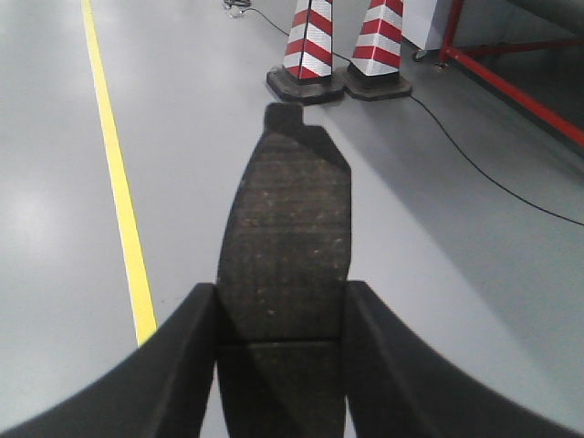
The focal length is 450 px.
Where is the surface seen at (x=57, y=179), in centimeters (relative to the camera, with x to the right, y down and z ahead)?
(-83.6, -7.5, 169.1)

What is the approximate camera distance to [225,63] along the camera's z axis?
255.6 centimetres

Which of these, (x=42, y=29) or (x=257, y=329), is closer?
(x=257, y=329)

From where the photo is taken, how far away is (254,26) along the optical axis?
3.007 meters

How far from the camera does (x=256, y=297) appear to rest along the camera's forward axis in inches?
4.60

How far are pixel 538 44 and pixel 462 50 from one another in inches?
22.06

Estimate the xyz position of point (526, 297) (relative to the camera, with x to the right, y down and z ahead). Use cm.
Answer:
(77.6, 31.2, 142.9)

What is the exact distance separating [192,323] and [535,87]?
9.500 feet

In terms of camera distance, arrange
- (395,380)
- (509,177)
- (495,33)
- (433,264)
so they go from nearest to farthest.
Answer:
1. (395,380)
2. (433,264)
3. (509,177)
4. (495,33)

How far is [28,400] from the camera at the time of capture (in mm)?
1076

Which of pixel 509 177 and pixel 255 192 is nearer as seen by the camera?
pixel 255 192

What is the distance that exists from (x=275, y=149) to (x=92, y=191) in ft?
5.519

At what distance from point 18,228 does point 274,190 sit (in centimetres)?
162.1

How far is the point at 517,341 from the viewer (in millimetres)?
1305

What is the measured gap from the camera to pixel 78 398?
7.5 centimetres

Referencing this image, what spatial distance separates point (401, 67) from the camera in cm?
268.6

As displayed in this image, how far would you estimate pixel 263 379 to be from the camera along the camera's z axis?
4.60 inches

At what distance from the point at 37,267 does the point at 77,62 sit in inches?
57.27

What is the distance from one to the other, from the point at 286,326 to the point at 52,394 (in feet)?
3.945

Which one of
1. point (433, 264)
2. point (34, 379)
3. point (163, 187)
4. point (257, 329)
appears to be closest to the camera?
point (257, 329)

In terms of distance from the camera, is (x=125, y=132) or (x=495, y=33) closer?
(x=125, y=132)

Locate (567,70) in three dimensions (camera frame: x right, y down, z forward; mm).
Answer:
(1715, -771, 2703)

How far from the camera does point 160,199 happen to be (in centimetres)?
164.6
